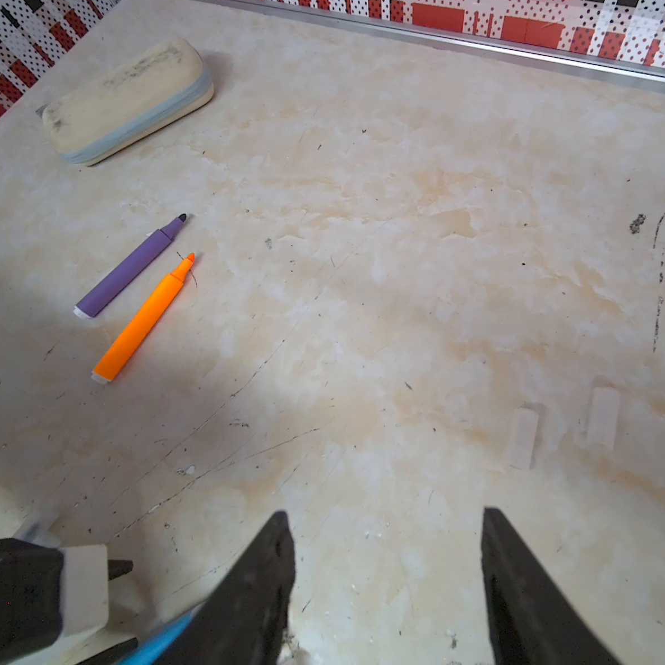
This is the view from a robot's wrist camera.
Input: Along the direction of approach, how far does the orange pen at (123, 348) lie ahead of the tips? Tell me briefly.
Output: Close to 8.0 in.
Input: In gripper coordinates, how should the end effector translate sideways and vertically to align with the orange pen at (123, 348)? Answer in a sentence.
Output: To center the orange pen at (123, 348) on the tool axis, the gripper moves 8.6 in to the left and 2.6 in down.
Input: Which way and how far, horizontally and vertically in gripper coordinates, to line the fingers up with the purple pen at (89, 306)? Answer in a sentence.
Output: The in-plane displacement from the gripper axis to the purple pen at (89, 306) amounts to 10.4 in to the left and 1.9 in down.
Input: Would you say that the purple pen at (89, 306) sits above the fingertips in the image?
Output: Yes.
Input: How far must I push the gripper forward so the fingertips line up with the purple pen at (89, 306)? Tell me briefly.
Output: Roughly 9.3 in.
